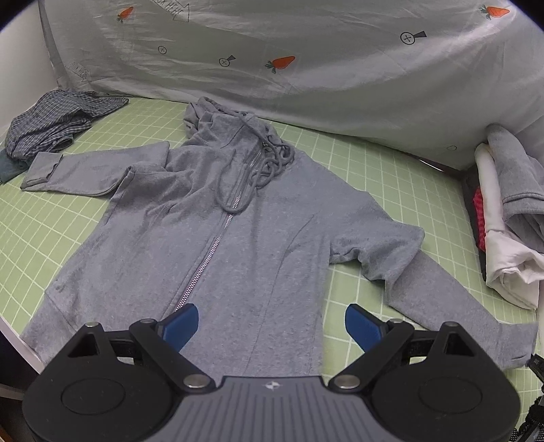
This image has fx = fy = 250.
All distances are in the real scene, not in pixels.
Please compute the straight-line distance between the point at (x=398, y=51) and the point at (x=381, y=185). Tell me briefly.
Close to 283 millimeters.
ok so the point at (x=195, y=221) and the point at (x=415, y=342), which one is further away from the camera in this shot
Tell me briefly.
The point at (x=195, y=221), by depth.
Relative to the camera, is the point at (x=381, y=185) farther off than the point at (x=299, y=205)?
yes
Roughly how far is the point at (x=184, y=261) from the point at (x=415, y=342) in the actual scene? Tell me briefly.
Straight line: 288 millimeters.
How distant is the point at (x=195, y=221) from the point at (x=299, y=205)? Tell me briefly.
Around 160 millimeters, point to point.
